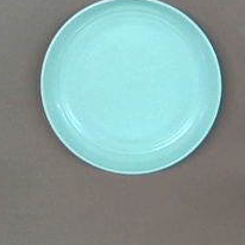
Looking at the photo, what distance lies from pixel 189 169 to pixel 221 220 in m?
0.078

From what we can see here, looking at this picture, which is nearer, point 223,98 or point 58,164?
point 223,98

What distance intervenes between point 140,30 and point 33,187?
0.231m

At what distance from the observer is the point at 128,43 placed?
51.2 centimetres

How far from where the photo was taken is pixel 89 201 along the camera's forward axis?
0.572 m

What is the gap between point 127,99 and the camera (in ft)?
1.735

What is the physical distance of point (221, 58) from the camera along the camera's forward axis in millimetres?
513

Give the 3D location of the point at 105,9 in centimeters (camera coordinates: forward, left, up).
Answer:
(49.5, 1.8, 12.2)

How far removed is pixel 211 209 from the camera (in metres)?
0.559

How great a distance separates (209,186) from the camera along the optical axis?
1.809 ft

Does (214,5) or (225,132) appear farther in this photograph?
(225,132)

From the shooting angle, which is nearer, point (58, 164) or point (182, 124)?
point (182, 124)

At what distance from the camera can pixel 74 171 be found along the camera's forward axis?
0.564 meters

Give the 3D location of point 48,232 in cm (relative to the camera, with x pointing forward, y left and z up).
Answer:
(58.7, 9.1, -13.7)

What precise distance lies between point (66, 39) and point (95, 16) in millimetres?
41

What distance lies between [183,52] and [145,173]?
0.144 metres

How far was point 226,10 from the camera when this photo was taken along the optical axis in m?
0.499
